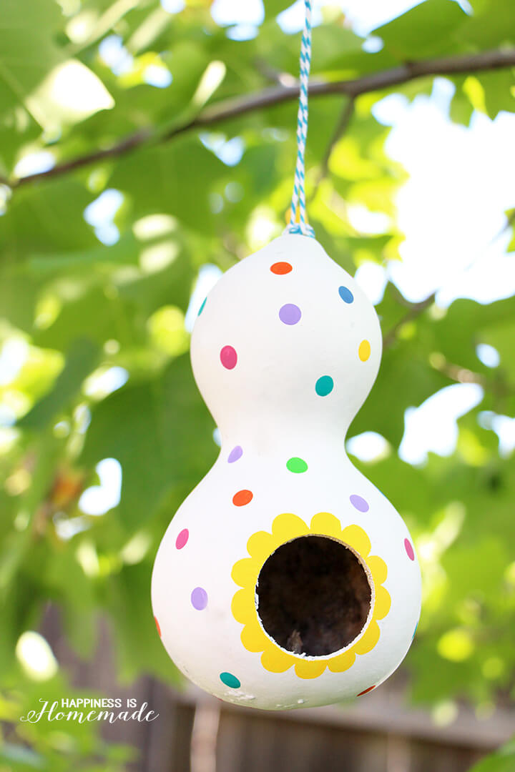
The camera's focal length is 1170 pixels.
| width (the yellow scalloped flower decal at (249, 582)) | 75 mm |
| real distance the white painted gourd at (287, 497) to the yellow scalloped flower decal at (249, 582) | 44 mm |
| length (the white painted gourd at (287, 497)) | 234 mm |
